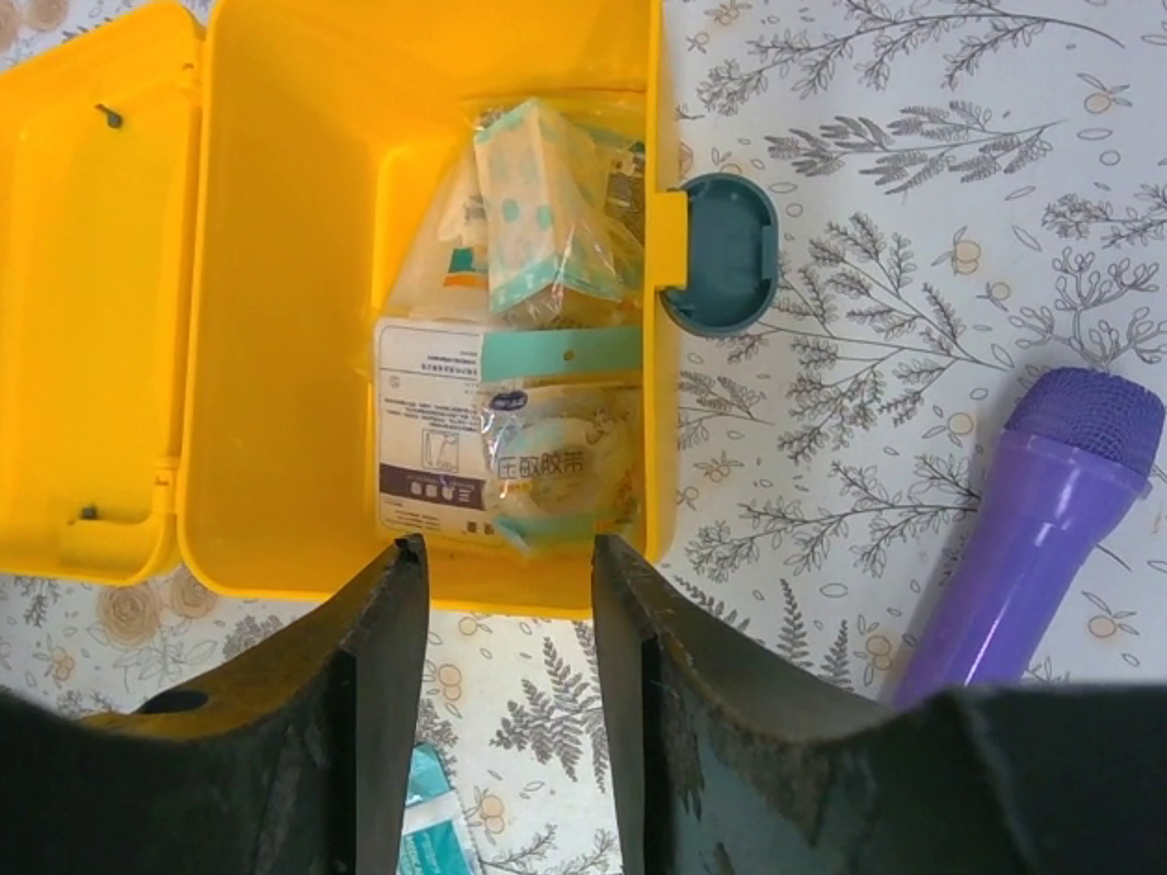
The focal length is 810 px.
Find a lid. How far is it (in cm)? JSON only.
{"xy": [721, 301], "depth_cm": 24.0}
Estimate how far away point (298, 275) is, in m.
0.329
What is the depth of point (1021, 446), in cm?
27.6
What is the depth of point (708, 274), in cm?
24.1
